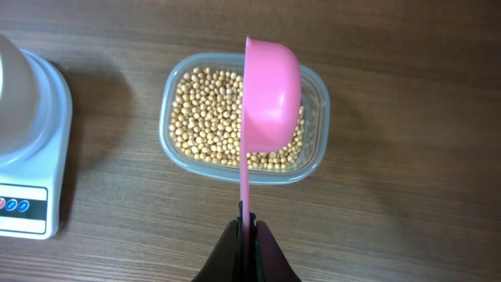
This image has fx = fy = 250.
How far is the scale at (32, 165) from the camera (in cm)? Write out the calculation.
Physical size: about 20.9 cm
Edge pixels: (24, 237), (44, 60)
Size in the image = sqrt((44 - 24)^2 + (237 - 60)^2) = 178 px
Depth = focal length * physical size / size in the image = 250 * 20.9 / 178 = 29.4 cm
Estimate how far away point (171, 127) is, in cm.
24.5
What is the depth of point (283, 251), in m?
0.30
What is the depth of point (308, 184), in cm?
30.5
